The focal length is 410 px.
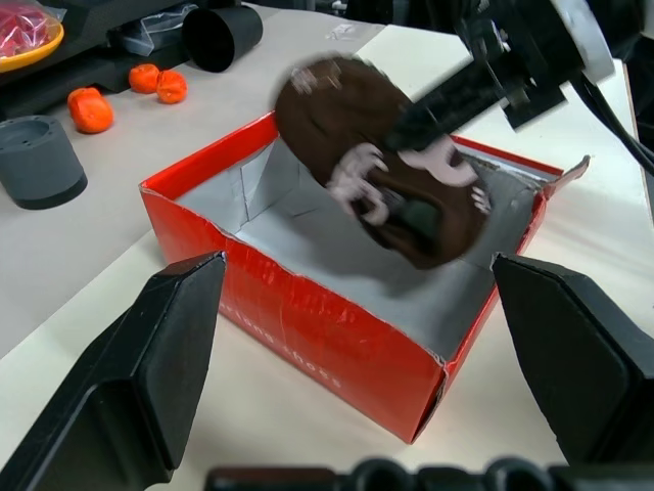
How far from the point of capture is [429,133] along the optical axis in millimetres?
213

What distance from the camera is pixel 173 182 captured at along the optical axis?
259 mm

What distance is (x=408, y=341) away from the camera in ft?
0.551

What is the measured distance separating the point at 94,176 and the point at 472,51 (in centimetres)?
34.3

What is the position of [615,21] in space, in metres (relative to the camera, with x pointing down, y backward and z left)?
(-0.096, -0.169, -0.123)

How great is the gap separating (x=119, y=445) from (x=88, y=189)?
35.9 centimetres

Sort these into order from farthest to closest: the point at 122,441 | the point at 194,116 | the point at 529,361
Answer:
the point at 194,116 > the point at 529,361 > the point at 122,441

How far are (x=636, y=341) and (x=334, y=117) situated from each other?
0.664 ft

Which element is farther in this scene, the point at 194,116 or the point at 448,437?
the point at 194,116

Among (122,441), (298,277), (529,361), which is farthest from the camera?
(298,277)

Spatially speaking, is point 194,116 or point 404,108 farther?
point 194,116

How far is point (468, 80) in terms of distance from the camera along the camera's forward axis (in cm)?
19.0

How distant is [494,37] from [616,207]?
0.272 meters

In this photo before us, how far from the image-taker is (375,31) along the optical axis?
2.291ft

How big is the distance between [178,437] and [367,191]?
0.572 ft

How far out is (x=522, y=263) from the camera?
0.303 ft

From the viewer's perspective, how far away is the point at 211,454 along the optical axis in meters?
0.203

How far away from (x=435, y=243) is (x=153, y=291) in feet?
0.554

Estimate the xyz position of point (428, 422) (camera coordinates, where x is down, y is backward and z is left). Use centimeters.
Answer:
(9.7, -22.0, -5.6)

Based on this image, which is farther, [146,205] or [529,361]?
[146,205]

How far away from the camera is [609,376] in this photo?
0.063 meters

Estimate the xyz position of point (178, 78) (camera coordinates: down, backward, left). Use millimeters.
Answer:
(-203, -477, 178)

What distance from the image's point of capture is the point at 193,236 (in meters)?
0.231
